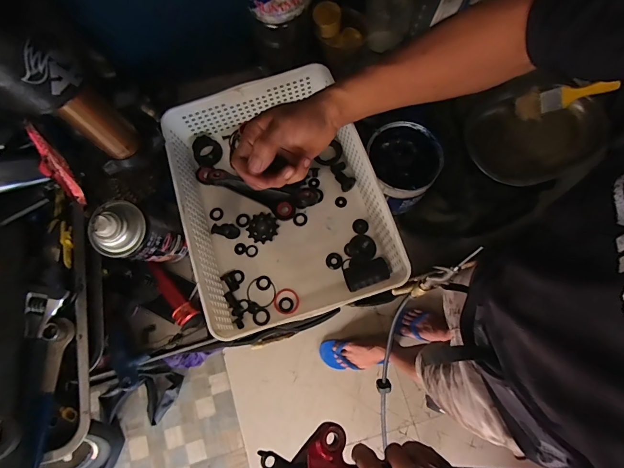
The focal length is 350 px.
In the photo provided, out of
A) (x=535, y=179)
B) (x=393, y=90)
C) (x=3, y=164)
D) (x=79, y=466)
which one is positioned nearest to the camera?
(x=393, y=90)

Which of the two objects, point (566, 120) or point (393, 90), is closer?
point (393, 90)

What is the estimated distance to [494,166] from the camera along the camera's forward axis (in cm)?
54.3

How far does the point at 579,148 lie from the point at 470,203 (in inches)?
8.39

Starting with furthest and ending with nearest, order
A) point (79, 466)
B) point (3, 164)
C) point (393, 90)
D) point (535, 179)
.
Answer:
point (79, 466) > point (535, 179) > point (3, 164) > point (393, 90)

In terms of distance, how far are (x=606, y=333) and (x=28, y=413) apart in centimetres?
55.3

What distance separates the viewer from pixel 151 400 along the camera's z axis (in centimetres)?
129.6

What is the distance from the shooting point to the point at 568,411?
0.960 feet

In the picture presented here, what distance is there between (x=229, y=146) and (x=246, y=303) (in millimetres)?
246

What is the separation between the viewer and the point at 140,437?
1.273m

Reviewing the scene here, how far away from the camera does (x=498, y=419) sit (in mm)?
521

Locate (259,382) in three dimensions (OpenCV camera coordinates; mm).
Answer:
(-199, 558, 1326)

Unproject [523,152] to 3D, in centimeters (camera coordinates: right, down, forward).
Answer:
(33.5, -13.0, 55.8)

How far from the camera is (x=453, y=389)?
624 mm

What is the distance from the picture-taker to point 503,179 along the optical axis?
535 millimetres

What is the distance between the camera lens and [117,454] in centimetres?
124.0

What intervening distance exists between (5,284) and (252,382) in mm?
1037

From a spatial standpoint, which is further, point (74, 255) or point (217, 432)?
point (217, 432)

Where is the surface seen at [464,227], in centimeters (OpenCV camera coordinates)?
(22.5, -1.0, 51.9)

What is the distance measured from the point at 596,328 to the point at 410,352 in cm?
84.2

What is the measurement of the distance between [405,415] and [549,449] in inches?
35.86

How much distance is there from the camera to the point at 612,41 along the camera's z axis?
0.841ft

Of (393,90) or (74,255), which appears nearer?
(393,90)
